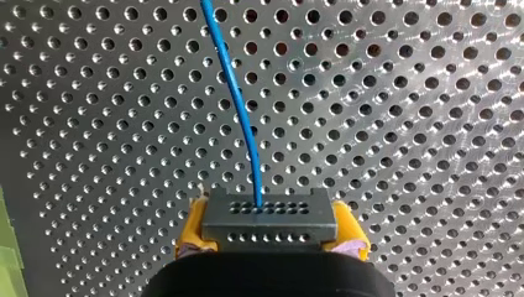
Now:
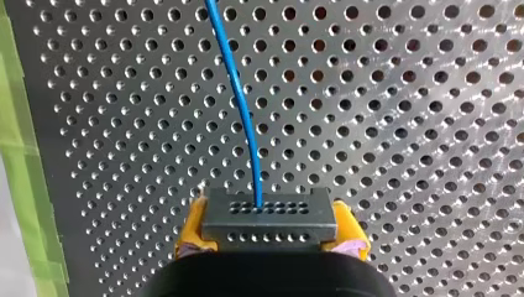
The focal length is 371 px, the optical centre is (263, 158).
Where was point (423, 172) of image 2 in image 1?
[387, 149]
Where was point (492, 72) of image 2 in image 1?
[456, 46]
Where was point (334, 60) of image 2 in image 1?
[298, 31]
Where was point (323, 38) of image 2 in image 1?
[286, 8]
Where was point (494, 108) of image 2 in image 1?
[459, 84]
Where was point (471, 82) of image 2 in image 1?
[436, 56]
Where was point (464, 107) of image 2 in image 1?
[428, 82]
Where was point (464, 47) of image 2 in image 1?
[429, 22]
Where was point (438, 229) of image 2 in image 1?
[402, 207]
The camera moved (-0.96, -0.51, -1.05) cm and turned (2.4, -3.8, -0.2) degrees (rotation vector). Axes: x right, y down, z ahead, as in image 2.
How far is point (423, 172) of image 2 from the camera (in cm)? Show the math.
Same point in image 1: (387, 149)
Lens distortion: small
With the camera's turn undone = (387, 149) rotated by (-2.4, 3.8, 0.2) degrees = (415, 165)
Parallax in x = 415 - 423 = -8 px, too small to triangulate
Estimated depth ≈ 27.7 cm
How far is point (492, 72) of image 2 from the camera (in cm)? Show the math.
Same point in image 1: (456, 46)
Lens distortion: small
With the camera's turn undone = (456, 46) rotated by (-2.4, 3.8, 0.2) degrees = (486, 60)
Parallax in y = 60 - 72 = -12 px
Pixels from centre = 60 - 158 = -98 px
Depth = (focal length * move down - pixels from centre * move ahead) / parallax = (371 * (-0.51) - (-98) * (-1.05)) / (-12) = (-189.21 - 102.9) / (-12) = -292.11 / (-12) = 24.3 cm
